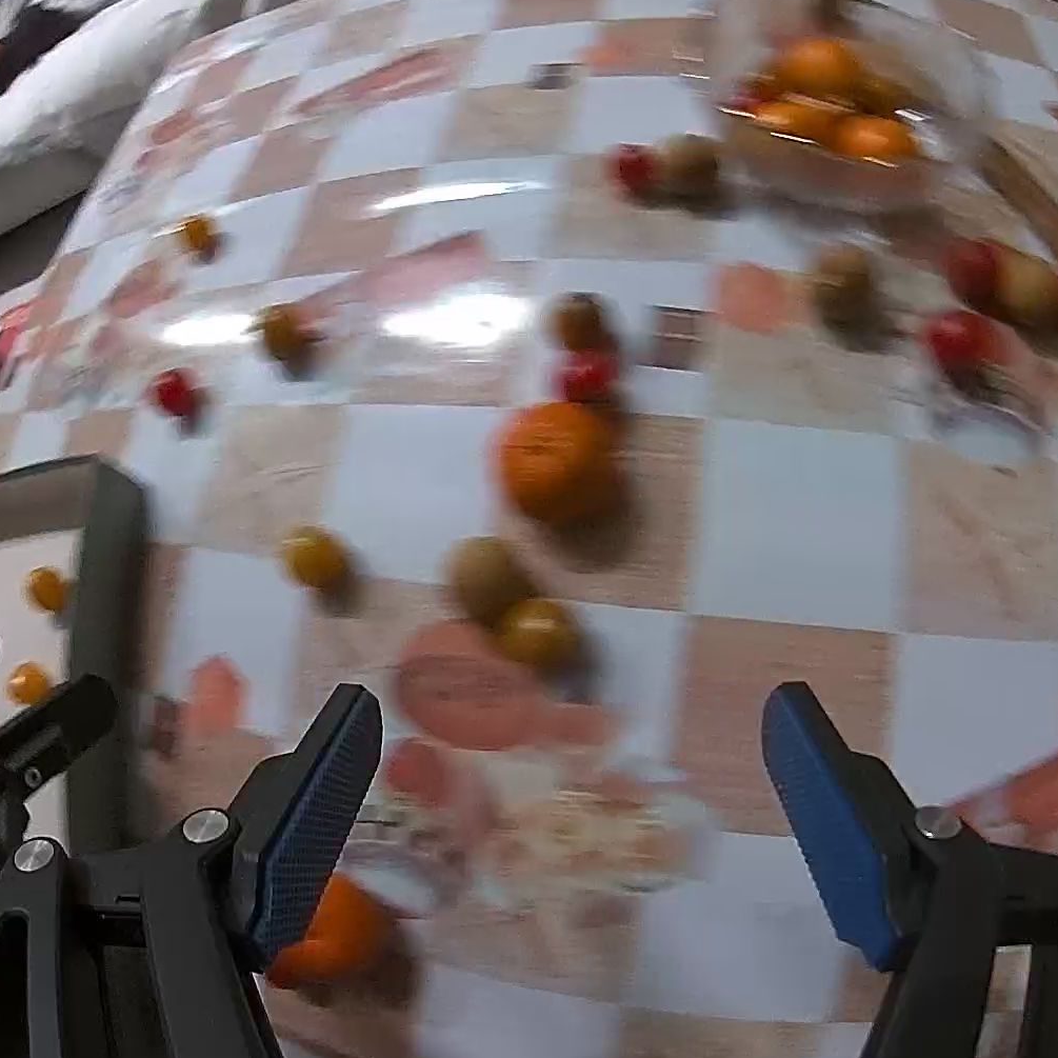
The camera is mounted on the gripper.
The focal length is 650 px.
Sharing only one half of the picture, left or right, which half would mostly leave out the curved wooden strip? Left.
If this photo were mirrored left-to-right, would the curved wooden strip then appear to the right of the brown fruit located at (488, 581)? No.
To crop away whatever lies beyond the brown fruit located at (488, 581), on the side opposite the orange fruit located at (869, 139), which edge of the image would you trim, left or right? Left.
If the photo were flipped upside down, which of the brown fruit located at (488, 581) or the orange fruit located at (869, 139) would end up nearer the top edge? The brown fruit.
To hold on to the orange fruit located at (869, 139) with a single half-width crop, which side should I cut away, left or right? Left.
